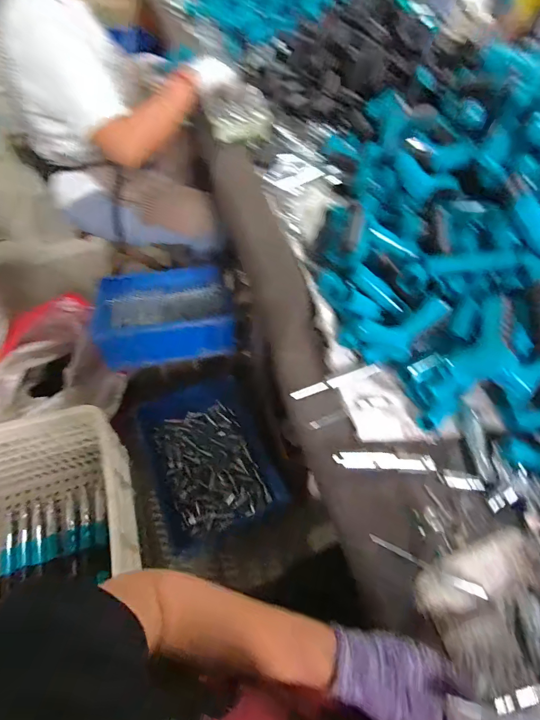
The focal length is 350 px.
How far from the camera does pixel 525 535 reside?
0.440m

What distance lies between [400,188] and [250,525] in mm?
844

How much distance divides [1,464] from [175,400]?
440 mm

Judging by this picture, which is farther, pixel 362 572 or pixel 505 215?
pixel 505 215

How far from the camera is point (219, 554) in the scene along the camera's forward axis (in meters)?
0.886

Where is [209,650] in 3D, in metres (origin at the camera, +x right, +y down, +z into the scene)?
(-0.057, 0.272, 0.326)

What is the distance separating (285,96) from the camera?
36.99 inches

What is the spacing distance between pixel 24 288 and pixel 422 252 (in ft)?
4.769

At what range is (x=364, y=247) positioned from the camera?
594 millimetres

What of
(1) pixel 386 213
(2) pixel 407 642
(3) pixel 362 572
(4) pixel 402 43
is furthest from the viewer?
(4) pixel 402 43

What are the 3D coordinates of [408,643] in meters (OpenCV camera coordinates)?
(0.125, 0.256, 0.317)

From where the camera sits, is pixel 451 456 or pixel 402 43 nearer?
pixel 451 456

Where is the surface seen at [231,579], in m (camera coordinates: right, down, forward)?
(-0.094, 0.540, 0.857)

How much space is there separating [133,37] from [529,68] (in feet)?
5.471

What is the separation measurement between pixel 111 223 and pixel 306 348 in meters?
0.830

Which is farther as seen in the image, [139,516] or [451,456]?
[139,516]

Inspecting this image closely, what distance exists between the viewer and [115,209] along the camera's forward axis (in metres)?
1.014

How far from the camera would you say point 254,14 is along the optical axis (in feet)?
4.292

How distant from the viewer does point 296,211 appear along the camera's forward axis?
74.8cm

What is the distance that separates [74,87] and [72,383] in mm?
743

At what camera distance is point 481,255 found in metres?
0.558

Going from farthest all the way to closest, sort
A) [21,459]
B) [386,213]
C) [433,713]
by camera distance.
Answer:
[21,459], [386,213], [433,713]

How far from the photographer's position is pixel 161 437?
100.1cm
